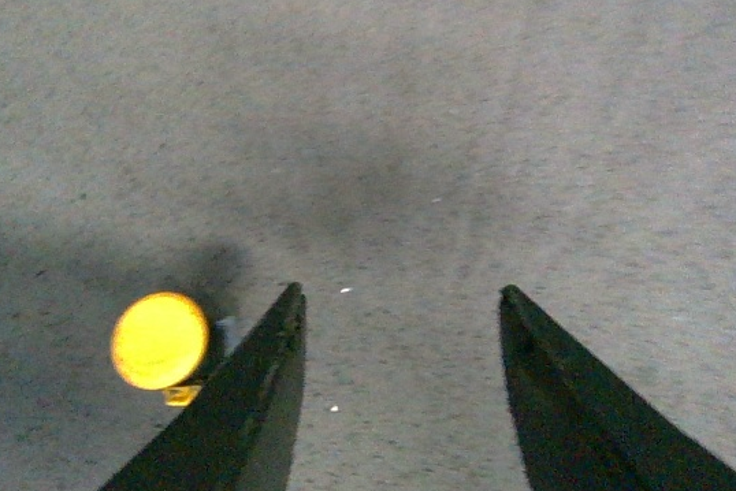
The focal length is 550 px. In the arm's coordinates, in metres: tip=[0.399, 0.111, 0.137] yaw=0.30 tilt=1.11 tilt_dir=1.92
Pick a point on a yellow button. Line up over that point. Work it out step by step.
Yellow button: at (162, 333)
Spot straight below the gripper: (408, 441)
Error right in the image: about -0.096 m
Error up in the image: about 0.030 m
Image right, in the arm's axes = (cos(yaw), sin(yaw)) = (cos(0.30), sin(0.30)) = (0.955, 0.296)
Image up, in the arm's axes = (-sin(yaw), cos(yaw)) = (-0.296, 0.955)
Move = error right * image right + error up * image up = -0.096 * (0.955, 0.296) + 0.030 * (-0.296, 0.955) = (-0.101, 0.000) m
New position = tip + move = (0.399, 0.111) + (-0.101, 0.000) = (0.298, 0.111) m
Distance to move = sqrt((-0.101)^2 + 0.000^2) = 0.101 m
Lined up before moving (within 0.02 m)? 0.101 >= 0.02, so no
